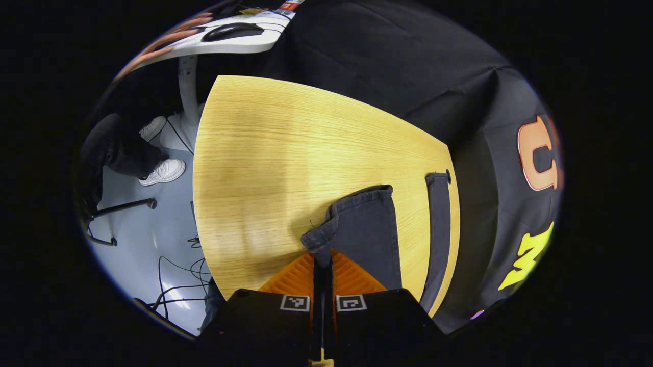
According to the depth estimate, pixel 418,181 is 29.0 cm from the camera.
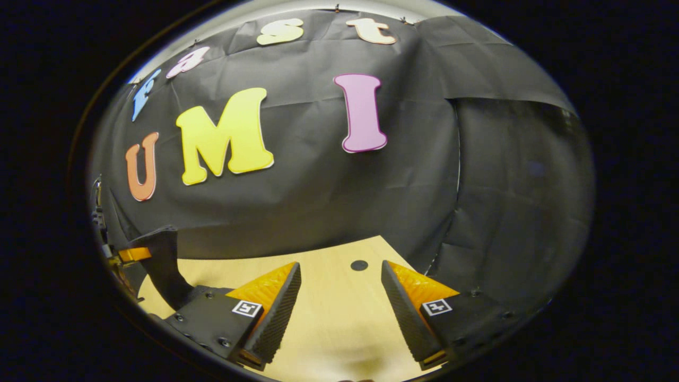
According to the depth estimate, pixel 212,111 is 38.1 cm from the camera.
